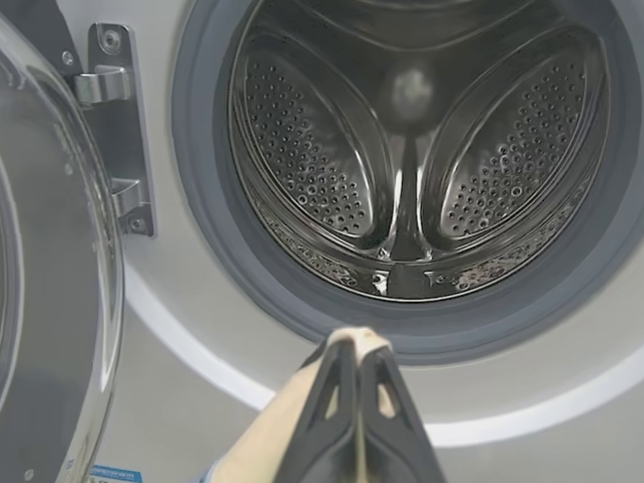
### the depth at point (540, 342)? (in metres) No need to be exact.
0.39

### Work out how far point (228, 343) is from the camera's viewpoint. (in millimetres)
413

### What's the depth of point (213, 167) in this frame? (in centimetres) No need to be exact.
36

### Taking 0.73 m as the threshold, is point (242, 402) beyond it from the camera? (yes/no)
No

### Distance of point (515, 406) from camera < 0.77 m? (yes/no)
Yes

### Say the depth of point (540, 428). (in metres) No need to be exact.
0.39

